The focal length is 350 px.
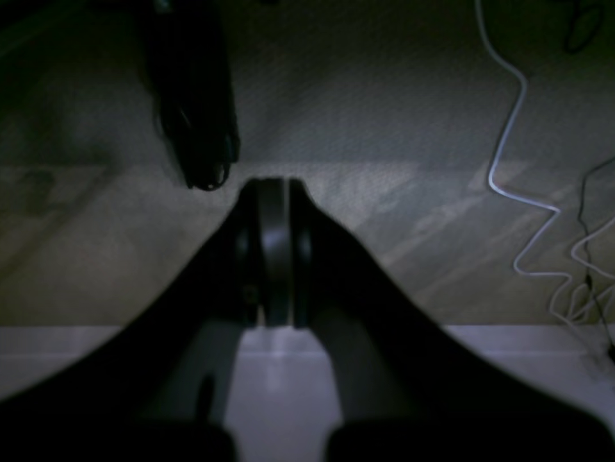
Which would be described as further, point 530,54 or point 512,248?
point 512,248

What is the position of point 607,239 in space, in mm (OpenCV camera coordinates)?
(720, 19, 886)

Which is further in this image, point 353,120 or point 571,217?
point 571,217

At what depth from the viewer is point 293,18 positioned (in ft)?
1.592

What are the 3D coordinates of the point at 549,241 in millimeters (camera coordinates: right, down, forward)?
(572, 25, 868)

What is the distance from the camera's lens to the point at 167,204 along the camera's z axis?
684 millimetres

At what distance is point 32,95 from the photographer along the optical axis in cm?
51.4

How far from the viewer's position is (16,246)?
2.344ft

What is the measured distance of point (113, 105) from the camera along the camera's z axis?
21.28 inches

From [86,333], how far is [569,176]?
4.099 feet

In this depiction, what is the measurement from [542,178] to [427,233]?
0.792 ft

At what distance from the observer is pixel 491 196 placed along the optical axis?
75.1cm

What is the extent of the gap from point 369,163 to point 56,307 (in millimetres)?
853

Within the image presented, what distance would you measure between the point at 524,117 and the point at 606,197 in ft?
1.079

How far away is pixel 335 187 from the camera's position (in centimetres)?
69.1

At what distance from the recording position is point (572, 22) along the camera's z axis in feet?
1.742

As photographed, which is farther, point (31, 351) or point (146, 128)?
point (31, 351)
